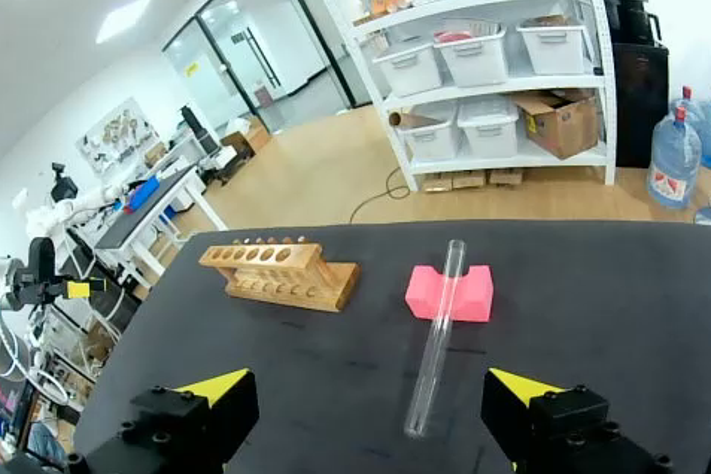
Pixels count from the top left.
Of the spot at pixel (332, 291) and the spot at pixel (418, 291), the spot at pixel (332, 291) is lower.
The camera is 27.9 cm above the work surface.
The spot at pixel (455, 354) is 0.0 cm above the work surface.
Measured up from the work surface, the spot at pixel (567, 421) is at 19.5 cm.
